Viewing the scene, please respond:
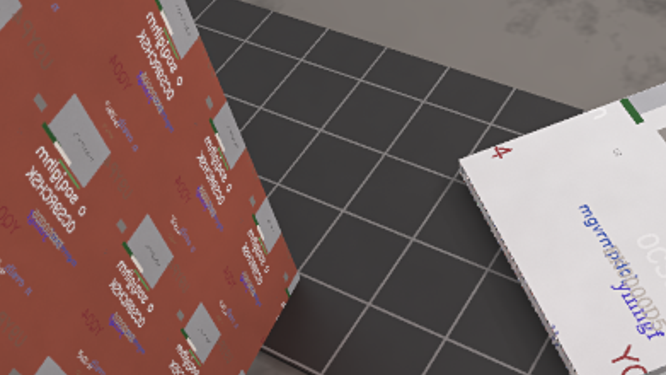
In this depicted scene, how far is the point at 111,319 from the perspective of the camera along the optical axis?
32.1 centimetres

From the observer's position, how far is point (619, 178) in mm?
437

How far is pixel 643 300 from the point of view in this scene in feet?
1.285

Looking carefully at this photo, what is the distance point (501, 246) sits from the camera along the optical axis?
43.9 cm

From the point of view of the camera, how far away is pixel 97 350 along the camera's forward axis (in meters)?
0.318

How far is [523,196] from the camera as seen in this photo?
44.1 cm

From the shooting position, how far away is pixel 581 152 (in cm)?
45.2
